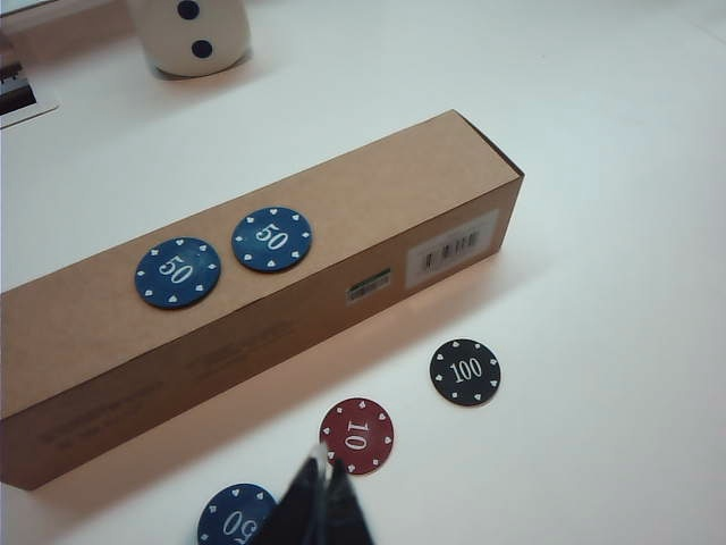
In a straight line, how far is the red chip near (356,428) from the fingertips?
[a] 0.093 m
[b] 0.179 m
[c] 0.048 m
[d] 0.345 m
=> b
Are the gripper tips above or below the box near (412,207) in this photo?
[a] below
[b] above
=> a
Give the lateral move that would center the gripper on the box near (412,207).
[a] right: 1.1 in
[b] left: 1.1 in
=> a
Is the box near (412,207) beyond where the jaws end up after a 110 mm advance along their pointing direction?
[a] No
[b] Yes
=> b
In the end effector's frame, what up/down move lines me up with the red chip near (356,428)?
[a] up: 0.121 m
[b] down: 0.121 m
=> b
